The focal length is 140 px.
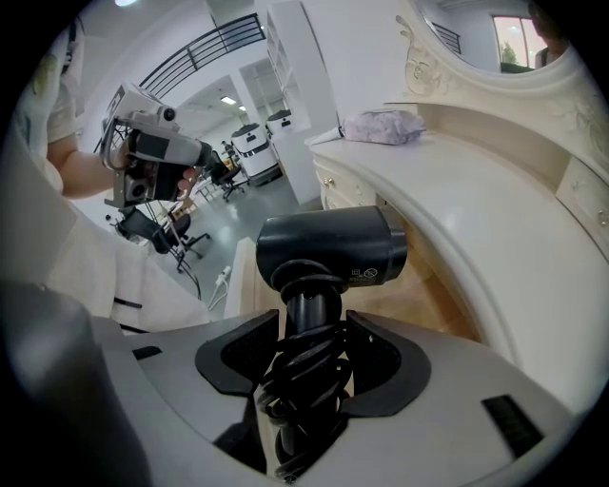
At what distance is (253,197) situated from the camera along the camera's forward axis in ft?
6.961

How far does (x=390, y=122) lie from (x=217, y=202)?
3.219 metres

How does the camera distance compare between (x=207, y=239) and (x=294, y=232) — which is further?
(x=207, y=239)

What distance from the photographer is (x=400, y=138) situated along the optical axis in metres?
0.201

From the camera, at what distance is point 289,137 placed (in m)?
1.044

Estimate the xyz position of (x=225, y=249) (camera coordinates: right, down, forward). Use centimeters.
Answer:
(-91.8, 8.6, 144.1)

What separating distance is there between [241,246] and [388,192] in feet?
0.700

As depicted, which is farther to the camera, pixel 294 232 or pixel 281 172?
pixel 281 172

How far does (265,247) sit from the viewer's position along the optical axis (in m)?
0.108

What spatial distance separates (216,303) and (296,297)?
1255 millimetres

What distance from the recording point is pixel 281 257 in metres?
0.107

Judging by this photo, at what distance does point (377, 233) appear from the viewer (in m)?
0.102

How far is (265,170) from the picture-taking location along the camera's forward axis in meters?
2.243

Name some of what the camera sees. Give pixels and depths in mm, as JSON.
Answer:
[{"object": "open wooden drawer", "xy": [433, 300], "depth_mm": 162}, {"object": "black hair dryer", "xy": [329, 247], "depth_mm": 104}]

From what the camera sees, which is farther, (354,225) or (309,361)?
(354,225)

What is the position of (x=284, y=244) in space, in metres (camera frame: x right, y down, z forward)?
(-0.019, 0.002, 0.106)

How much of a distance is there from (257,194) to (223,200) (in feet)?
3.201

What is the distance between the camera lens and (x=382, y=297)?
19.4cm
